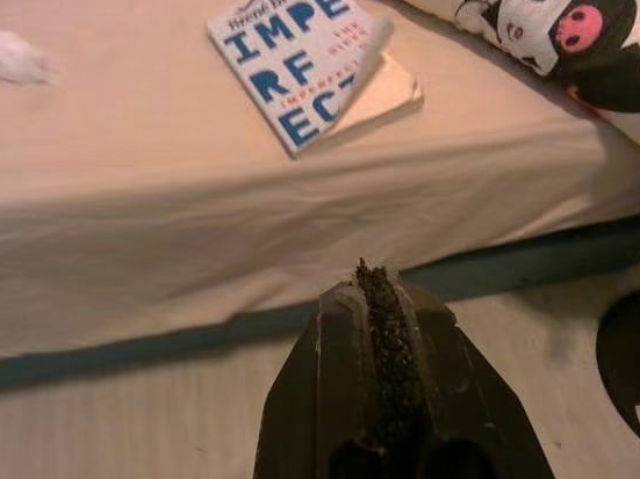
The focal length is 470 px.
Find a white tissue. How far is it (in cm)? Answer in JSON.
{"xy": [0, 51], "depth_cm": 39.5}
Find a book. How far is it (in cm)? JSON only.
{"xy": [302, 48], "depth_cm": 42.4}
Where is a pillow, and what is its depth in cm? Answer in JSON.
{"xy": [610, 40], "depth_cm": 40.2}
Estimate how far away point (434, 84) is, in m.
0.451
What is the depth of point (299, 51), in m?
0.423
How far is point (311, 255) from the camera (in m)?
0.483
